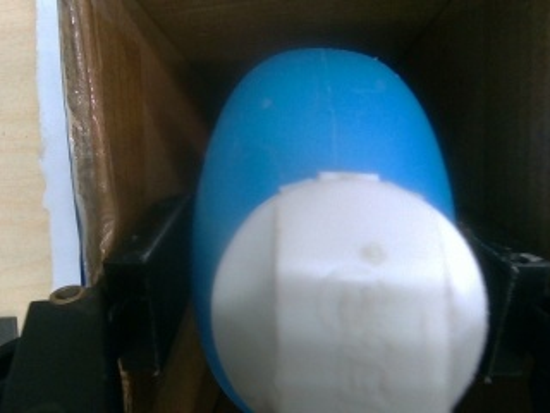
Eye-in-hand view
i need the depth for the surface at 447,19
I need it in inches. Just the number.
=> 4.4
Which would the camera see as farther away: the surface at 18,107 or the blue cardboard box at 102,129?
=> surface at 18,107
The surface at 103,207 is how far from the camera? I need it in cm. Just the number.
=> 7.2
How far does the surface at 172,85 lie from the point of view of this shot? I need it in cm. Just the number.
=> 12.2
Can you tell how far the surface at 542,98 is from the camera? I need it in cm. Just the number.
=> 7.6
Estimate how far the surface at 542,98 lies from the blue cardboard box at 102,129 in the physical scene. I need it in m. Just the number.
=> 0.091
